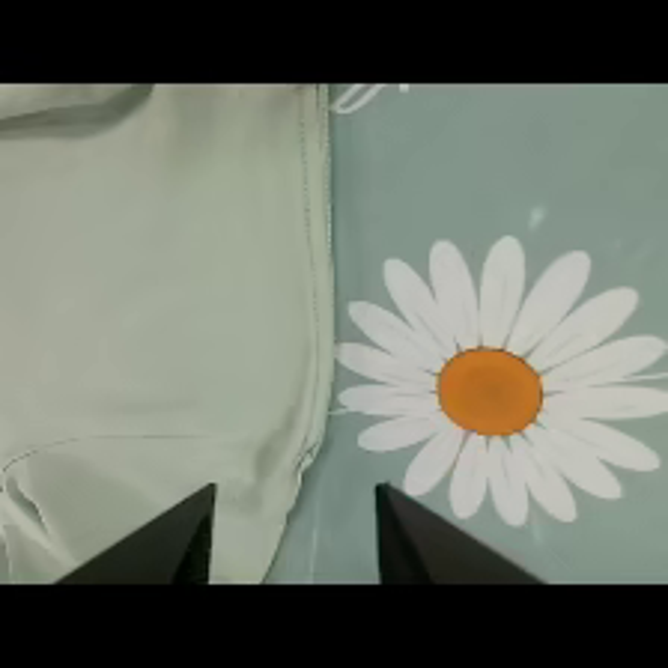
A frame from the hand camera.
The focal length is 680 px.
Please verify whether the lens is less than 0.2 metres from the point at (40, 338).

no

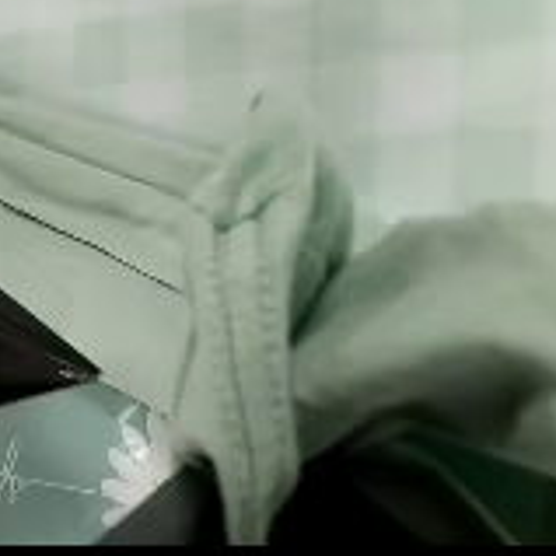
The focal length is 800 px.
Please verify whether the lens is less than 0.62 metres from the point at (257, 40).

yes

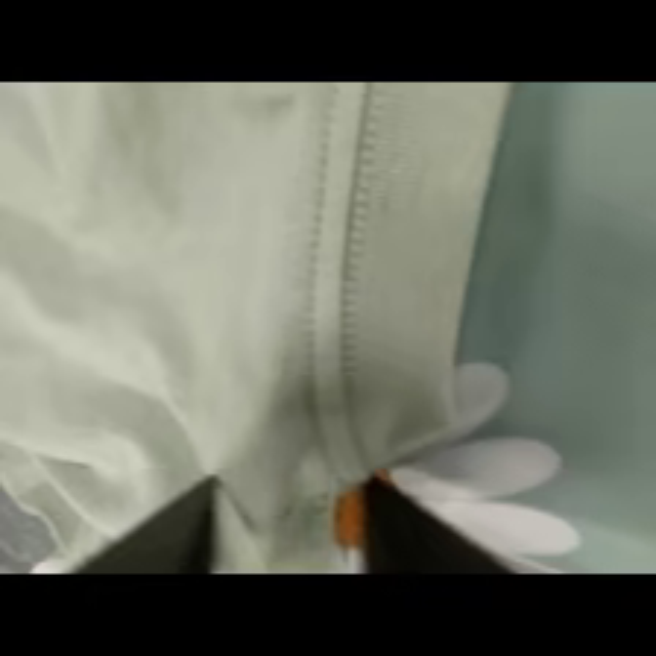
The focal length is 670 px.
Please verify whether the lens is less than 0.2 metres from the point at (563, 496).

yes

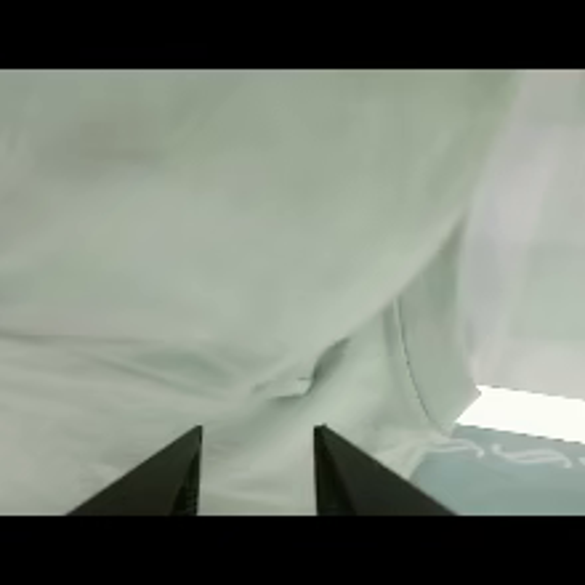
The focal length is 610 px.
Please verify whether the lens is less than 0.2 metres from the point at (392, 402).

no

